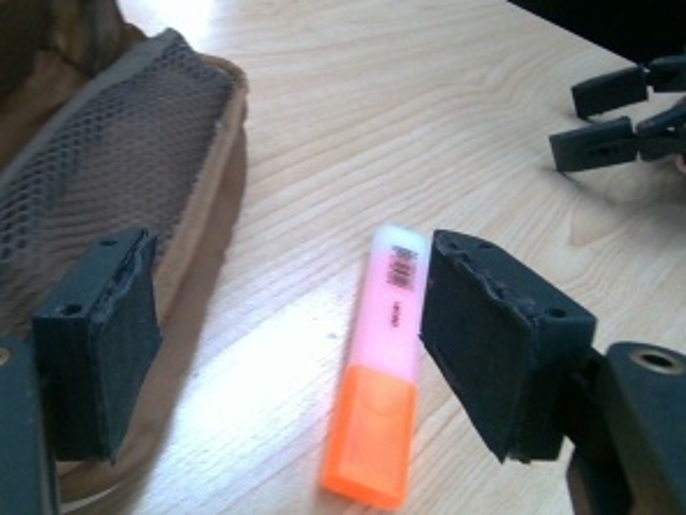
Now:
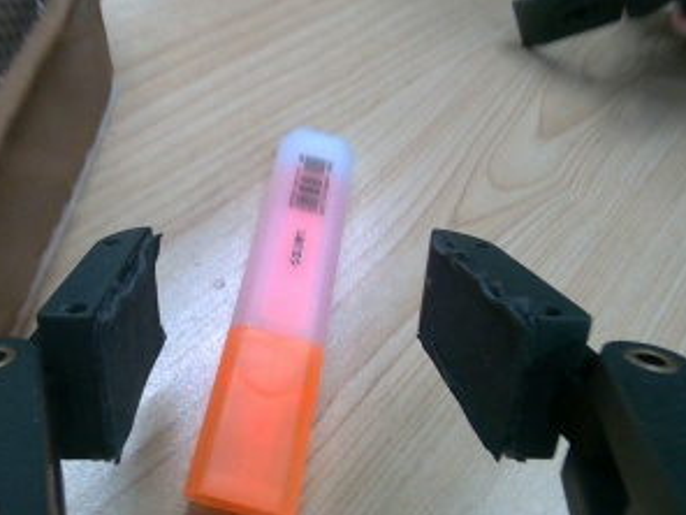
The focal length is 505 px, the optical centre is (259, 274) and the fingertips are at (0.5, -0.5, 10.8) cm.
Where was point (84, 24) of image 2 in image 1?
[242, 136]
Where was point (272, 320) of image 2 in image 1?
[380, 363]
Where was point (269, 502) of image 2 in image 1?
[387, 486]
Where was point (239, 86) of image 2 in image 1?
[337, 187]
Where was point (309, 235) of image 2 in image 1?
[403, 304]
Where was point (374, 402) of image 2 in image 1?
[448, 434]
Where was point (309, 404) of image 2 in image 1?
[410, 423]
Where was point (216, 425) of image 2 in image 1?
[345, 432]
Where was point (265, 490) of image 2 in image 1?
[383, 478]
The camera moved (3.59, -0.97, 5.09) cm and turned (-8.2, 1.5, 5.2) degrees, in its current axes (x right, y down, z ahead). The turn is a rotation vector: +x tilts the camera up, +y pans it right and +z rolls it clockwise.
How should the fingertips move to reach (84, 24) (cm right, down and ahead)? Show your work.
Same point in image 1: (242, 136)
Lens distortion: small
With the camera's turn undone = (242, 136) rotated by (8.2, -1.5, -5.2) degrees = (211, 57)
Parallax in x = 211 - 84 = 127 px
Pixels from centre = 211 - 259 = -48 px
Depth = (focal length × move right - pixels from centre × move ahead) / parallax = (505 × 3.59 - (-48) × 5.09) / 127 = (1812.95 - (-244.32)) / 127 = 2057.27 / 127 = 16.2 cm
Right of the camera = (x - centre x) × depth / focal length = (84 - 259) × 16.2 / 505 = -5.6 cm
Down from the camera = (y - centre y) × depth / focal length = (24 - 274) × 16.2 / 505 = -8.0 cm
From the fingertips = (right, down, depth) - fingertips = (-5.6, -8.0, 16.2) - (0.5, -0.5, 10.8) = (-6.1, -7.5, 5.4) cm
Is that point where the fingertips would close? no
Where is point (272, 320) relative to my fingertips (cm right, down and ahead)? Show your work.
Same point in image 1: (380, 363)
Lens distortion: small
With the camera's turn undone = (380, 363) rotated by (8.2, -1.5, -5.2) degrees = (369, 279)
Parallax in x = 369 - 272 = 97 px
Pixels from centre = 369 - 259 = 110 px
Depth = (focal length × move right - pixels from centre × move ahead) / parallax = (505 × 3.59 - 110 × 5.09) / 97 = (1812.95 - 559.9) / 97 = 1253.05 / 97 = 12.9 cm
Right of the camera = (x - centre x) × depth / focal length = (272 - 259) × 12.9 / 505 = 0.3 cm
Down from the camera = (y - centre y) × depth / focal length = (320 - 274) × 12.9 / 505 = 1.2 cm
From the fingertips = (right, down, depth) - fingertips = (0.3, 1.2, 12.9) - (0.5, -0.5, 10.8) = (-0.2, 1.7, 2.1) cm
Is that point where the fingertips would close? no
